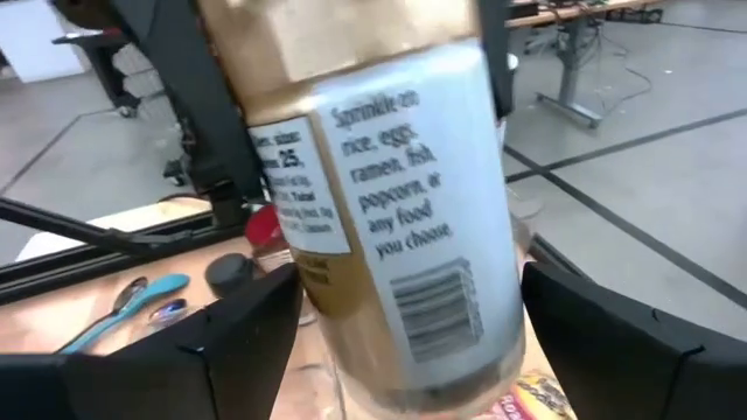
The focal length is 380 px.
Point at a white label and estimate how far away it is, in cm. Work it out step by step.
Location: (281, 139)
Endpoints: (277, 122), (320, 252)
Size in pixels = sqrt((320 - 277)^2 + (252 - 122)^2) = 137 px
True size: about 2.5 cm
Distance from the camera = focal length * true size / size in pixels = 380 * 2.5 / 137 = 6.9 cm
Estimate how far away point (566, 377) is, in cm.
8.5
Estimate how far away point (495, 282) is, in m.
0.077
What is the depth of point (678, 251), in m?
1.557
